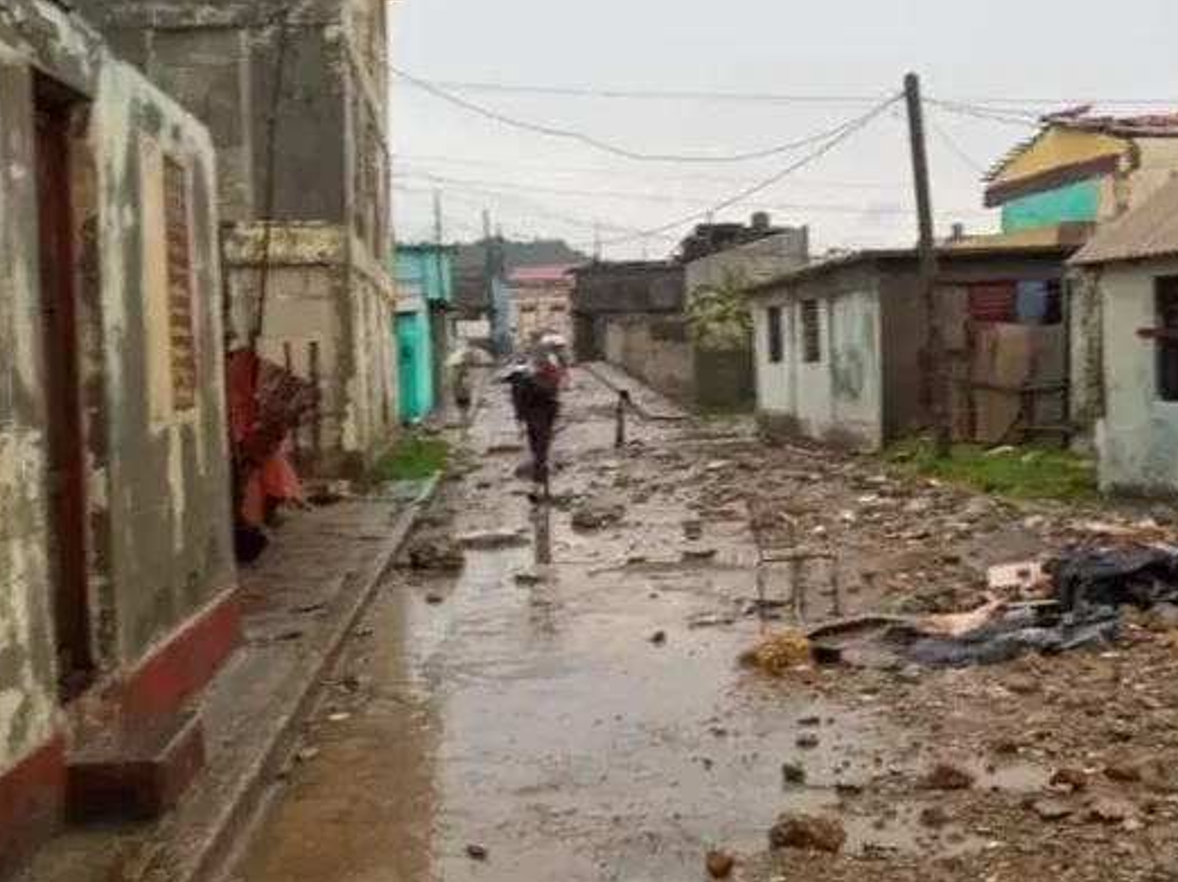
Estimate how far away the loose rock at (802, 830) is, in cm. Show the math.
Edge pixels: (767, 831), (846, 837)
Real size: about 28.2 cm
Apparent size = sqrt((846 - 767)^2 + (837 - 831)^2) = 79 px
Focal length: about 1670 px
Distance from the camera = focal length * real size / apparent size = 1670 * 28.2 / 79 = 596.1 cm
